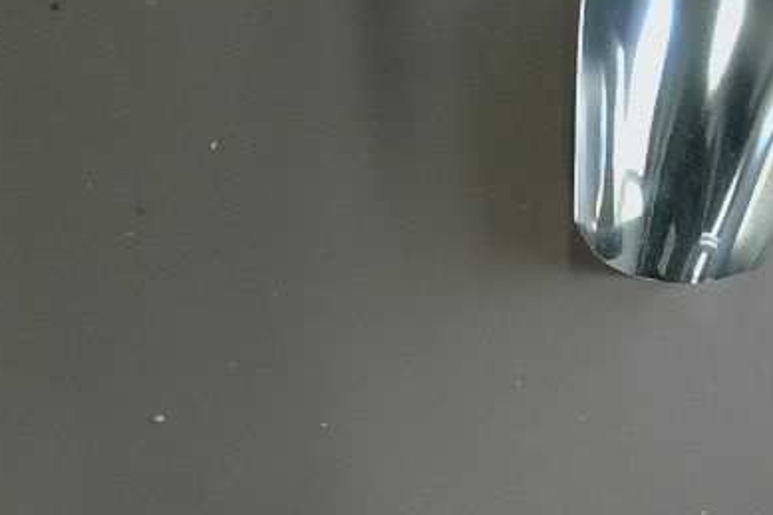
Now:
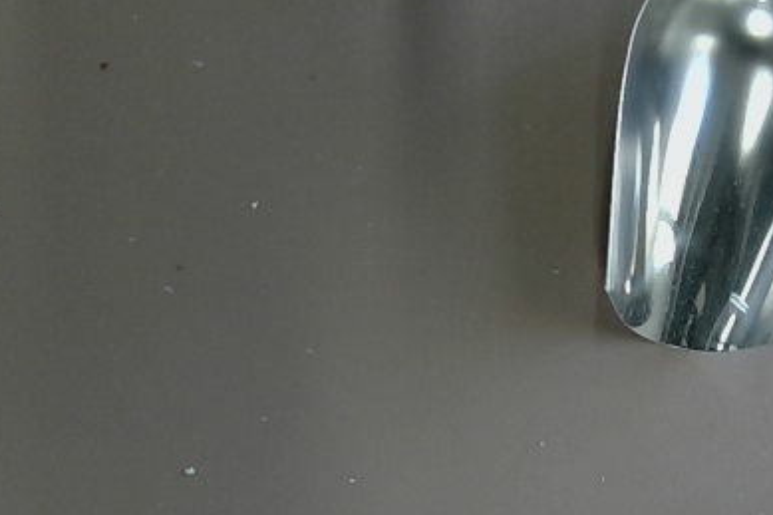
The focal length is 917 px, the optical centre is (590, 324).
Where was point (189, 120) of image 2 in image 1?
[143, 60]
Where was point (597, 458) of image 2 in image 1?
[575, 396]
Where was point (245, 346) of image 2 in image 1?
[209, 290]
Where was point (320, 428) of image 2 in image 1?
[290, 372]
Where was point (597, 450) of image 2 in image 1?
[574, 388]
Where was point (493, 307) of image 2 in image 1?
[462, 243]
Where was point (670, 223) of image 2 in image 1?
[640, 153]
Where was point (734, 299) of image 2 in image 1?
[710, 227]
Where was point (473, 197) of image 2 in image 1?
[438, 131]
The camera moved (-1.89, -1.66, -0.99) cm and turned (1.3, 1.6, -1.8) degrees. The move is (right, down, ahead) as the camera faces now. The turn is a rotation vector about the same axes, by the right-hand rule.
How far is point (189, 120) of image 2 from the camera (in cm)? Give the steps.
In image 1: (143, 60)
Lens distortion: small
Without the rotation = (143, 60) rotated by (-1.3, -1.6, 1.8) degrees = (122, 64)
Parallax in x = 122 - 189 = -67 px
Pixels from centre = 122 - 590 = -468 px
Depth = (focal length * move right - pixels from centre * move ahead) / parallax = (917 * (-1.89) - (-468) * (-0.99)) / (-67) = (-1733.13 - 463.32) / (-67) = -2196.45 / (-67) = 32.8 cm
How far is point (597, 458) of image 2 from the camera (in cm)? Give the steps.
In image 1: (575, 396)
Lens distortion: small
Without the rotation = (575, 396) rotated by (-1.3, -1.6, 1.8) degrees = (547, 416)
Parallax in x = 547 - 597 = -50 px
Pixels from centre = 547 - 590 = -43 px
Depth = (focal length * move right - pixels from centre * move ahead) / parallax = (917 * (-1.89) - (-43) * (-0.99)) / (-50) = (-1733.13 - 42.57) / (-50) = -1775.7 / (-50) = 35.5 cm
